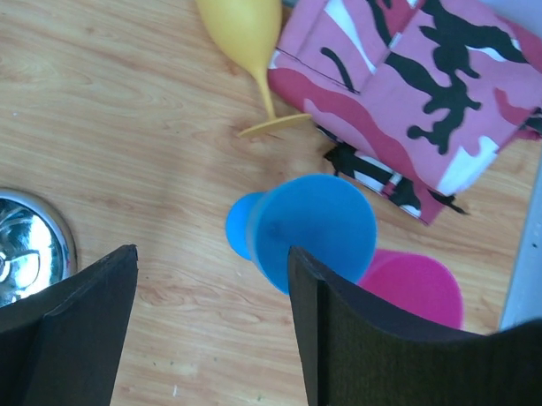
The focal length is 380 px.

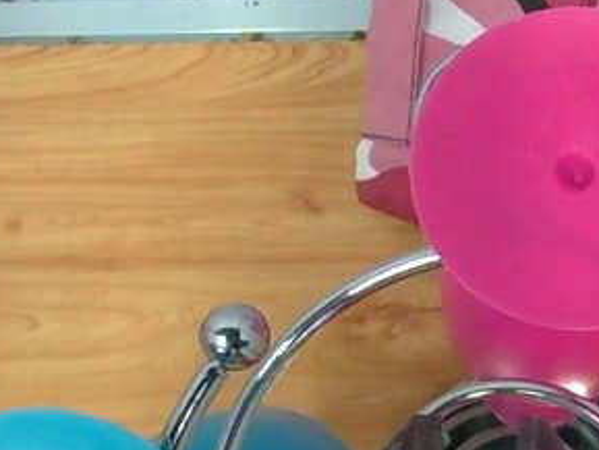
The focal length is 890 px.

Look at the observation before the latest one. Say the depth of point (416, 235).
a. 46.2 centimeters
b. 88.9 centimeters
a
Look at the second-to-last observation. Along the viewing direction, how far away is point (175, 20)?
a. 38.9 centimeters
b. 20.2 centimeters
a
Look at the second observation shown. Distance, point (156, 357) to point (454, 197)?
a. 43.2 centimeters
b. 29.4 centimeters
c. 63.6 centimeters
b
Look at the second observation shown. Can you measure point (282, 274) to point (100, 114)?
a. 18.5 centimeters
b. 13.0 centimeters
b
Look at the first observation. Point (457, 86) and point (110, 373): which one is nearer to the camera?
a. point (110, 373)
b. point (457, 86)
a
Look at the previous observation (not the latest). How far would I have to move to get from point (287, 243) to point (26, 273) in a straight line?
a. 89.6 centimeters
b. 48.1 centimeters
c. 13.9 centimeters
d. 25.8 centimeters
d
